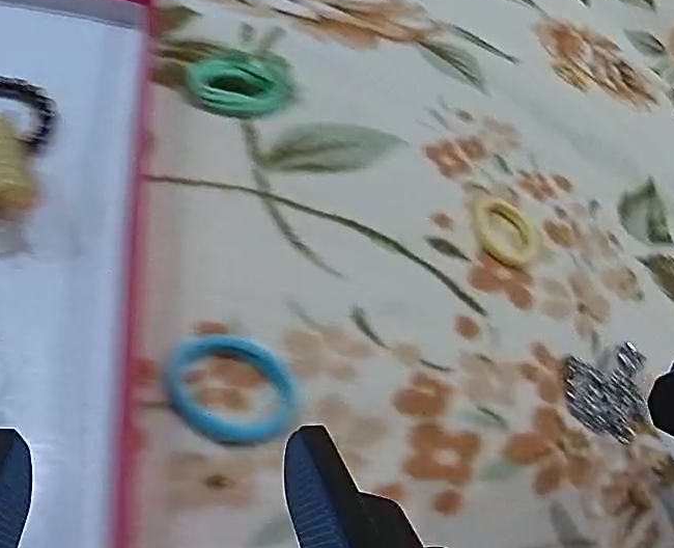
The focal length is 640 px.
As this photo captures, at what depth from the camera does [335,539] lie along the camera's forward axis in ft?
0.290

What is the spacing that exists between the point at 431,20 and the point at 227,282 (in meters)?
0.276

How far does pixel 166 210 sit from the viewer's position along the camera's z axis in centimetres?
23.9

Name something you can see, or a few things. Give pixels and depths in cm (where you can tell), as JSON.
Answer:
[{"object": "yellow ring", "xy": [503, 229]}, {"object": "silver glitter clip", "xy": [605, 390], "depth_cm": 27.6}, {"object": "blue ring", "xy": [231, 390]}]

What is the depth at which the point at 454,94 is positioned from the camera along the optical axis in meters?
0.368

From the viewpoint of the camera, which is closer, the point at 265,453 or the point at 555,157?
the point at 265,453

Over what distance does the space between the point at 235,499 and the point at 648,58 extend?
660 millimetres

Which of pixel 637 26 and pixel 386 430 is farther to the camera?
pixel 637 26

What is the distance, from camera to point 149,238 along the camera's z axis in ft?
0.747

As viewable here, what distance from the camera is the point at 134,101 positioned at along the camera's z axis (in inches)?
9.97

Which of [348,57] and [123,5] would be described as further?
[348,57]

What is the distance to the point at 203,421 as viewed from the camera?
191 mm

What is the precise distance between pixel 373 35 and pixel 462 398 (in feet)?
0.757

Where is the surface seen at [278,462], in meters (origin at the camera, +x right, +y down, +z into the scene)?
(-0.017, 0.059, 0.195)

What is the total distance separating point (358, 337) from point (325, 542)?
144 mm

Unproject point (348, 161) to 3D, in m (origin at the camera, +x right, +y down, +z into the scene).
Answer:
(0.007, -0.052, 0.300)

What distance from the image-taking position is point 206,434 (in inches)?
7.55

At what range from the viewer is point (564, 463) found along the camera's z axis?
23.6 centimetres
